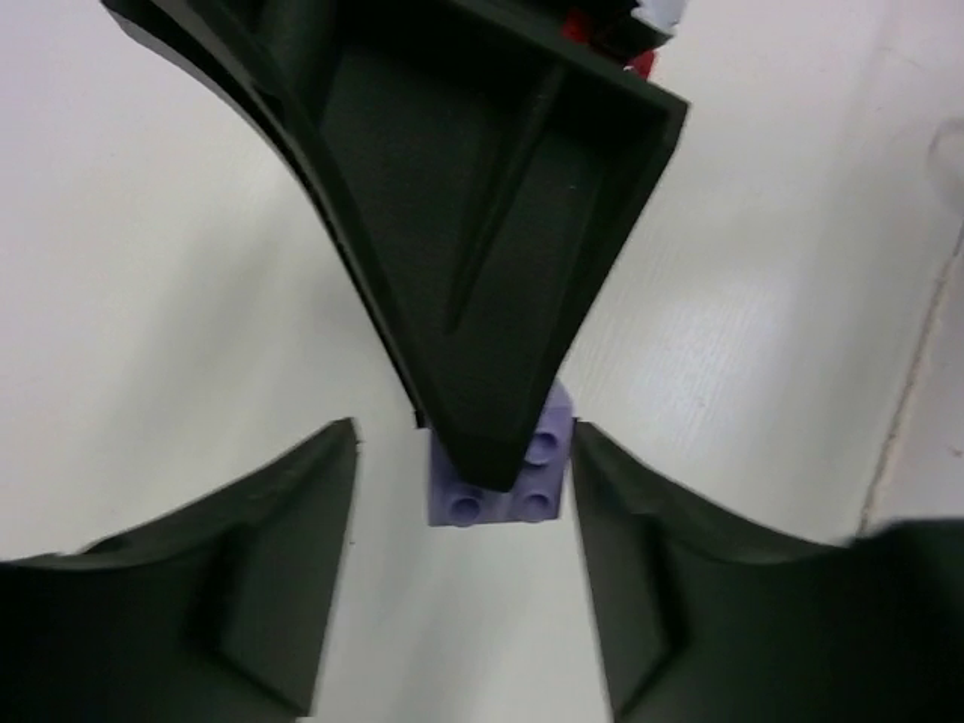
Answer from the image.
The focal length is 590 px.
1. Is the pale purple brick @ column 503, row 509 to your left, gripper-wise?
No.
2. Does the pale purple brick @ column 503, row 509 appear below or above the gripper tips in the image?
Below.
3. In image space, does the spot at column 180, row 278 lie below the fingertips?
No.
